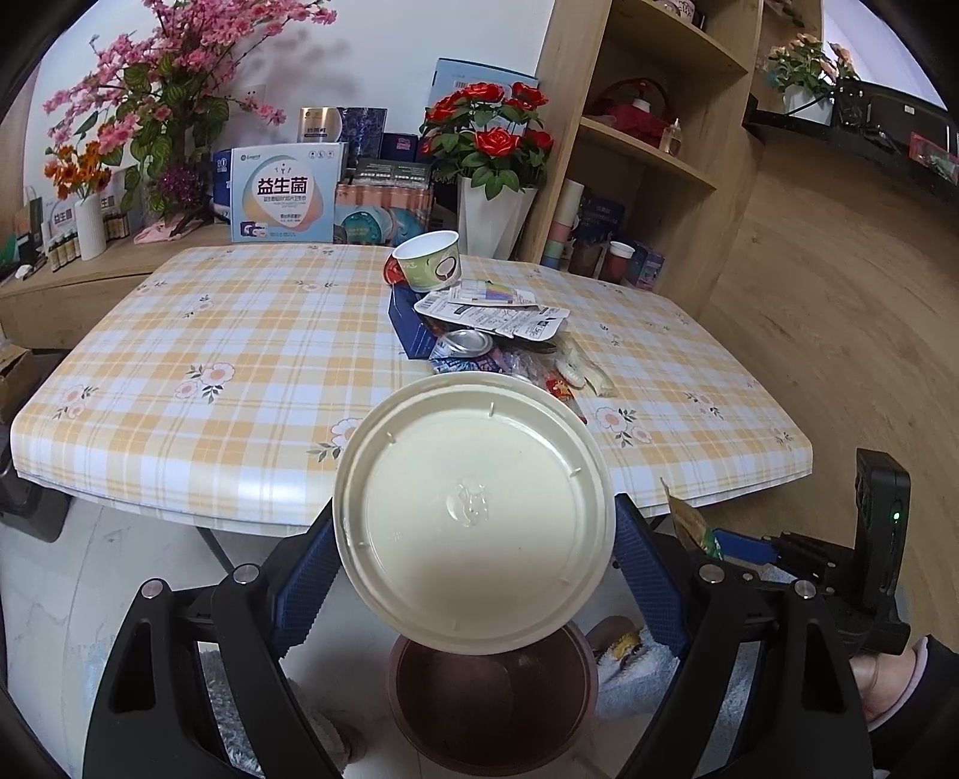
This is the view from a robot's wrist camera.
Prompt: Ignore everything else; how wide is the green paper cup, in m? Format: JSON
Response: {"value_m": 0.072}

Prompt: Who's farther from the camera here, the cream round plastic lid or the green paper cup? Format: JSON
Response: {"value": "green paper cup"}

